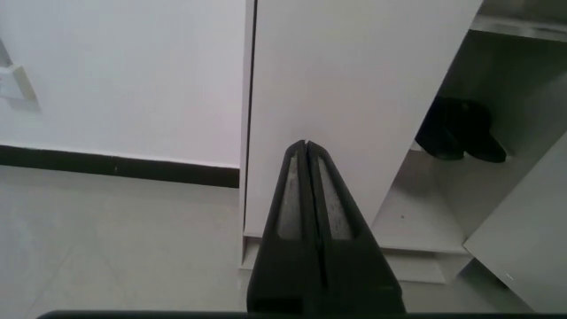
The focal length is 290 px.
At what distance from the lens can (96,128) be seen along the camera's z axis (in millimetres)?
680

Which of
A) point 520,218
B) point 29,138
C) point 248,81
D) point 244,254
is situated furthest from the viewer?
point 29,138

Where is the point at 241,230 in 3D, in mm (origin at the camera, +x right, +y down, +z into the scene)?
(-69, 116, 502)

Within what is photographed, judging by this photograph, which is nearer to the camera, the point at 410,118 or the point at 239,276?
the point at 410,118

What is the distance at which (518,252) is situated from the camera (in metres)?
0.48

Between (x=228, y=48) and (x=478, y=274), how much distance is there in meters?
0.75

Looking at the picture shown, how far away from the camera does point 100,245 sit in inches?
24.24

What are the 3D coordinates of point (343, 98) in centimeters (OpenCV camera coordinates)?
(7.3, -7.6, 34.4)

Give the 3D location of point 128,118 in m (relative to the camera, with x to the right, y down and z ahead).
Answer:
(-0.348, -0.102, 0.661)

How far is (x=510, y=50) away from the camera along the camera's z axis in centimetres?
52.0

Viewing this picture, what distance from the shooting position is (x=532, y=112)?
1.507ft

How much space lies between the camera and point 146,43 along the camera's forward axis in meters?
0.56

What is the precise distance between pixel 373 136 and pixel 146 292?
49.8 centimetres

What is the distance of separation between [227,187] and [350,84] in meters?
0.52

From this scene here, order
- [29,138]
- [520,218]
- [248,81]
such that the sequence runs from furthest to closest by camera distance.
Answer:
[29,138], [520,218], [248,81]

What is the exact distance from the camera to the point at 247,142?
14.87 inches

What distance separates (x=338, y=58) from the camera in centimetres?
31.2

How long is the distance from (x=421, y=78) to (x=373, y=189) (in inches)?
7.09

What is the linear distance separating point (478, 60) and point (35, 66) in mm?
887

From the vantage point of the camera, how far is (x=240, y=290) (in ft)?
1.89

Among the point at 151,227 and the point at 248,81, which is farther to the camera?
the point at 151,227

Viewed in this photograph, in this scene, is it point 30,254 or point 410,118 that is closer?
point 410,118

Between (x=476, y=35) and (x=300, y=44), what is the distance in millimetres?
436
